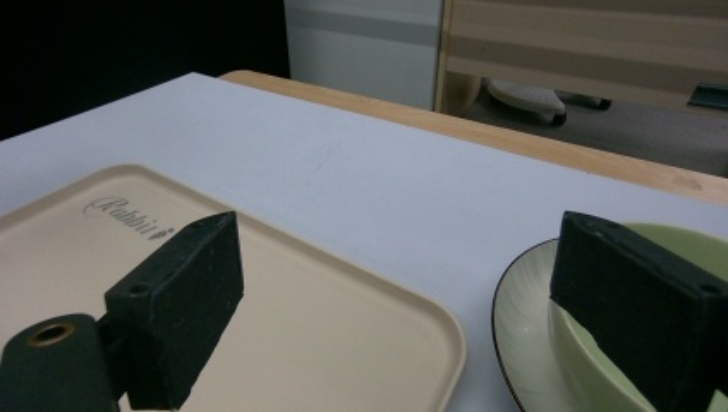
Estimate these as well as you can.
Which has the lower depth value, the spot at (95, 273) or the spot at (136, 36)? Reply in plain English. -> Out of the spot at (95, 273) and the spot at (136, 36), closest to the camera is the spot at (95, 273).
How much distance separates the camera from the spot at (249, 55)? [feet] A rough figure will do. Reply in plain English. -> The distance from the camera to the spot at (249, 55) is 4 ft.
From where this photo was taken, how far away is the spot at (505, 78)? [feet] A rough figure will do. Reply in plain English. -> The spot at (505, 78) sits 4 ft from the camera.
Which of the spot at (448, 90) and the spot at (490, 270) is at the greater distance from the camera? Reply in plain English. -> Comparing the spot at (490, 270) and the spot at (448, 90), the more distant object is the spot at (448, 90).
